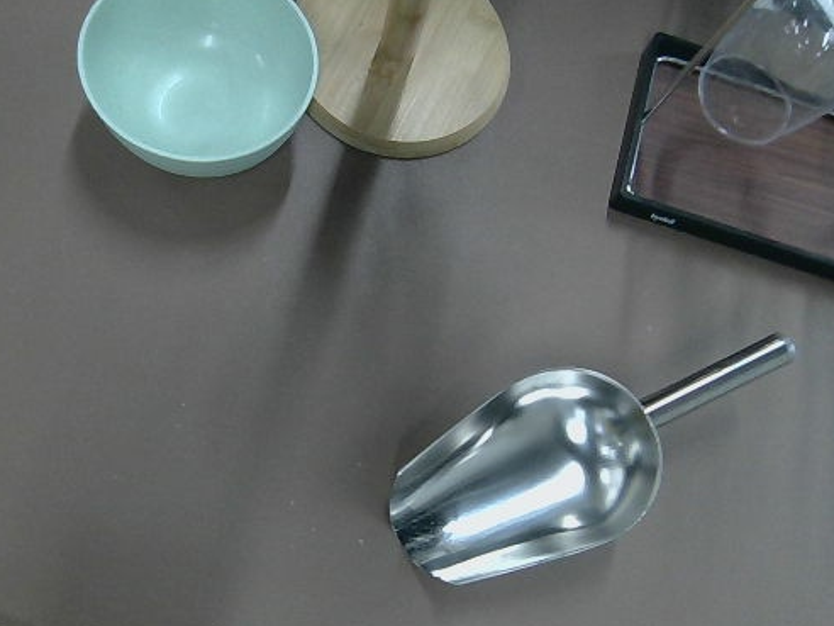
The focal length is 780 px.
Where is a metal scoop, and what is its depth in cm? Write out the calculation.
Pixel: (546, 474)
Edge pixels: (571, 368), (625, 531)
Size in pixels = √((625 - 571)² + (531 - 368)²) = 172 px
Physical size ≈ 9.1 cm
Distance = focal length · physical size / size in pixels = 780 · 9.1 / 172 = 41.3 cm
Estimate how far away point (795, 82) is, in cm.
45.5
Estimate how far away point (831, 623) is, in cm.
45.1
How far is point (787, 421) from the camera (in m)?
0.48
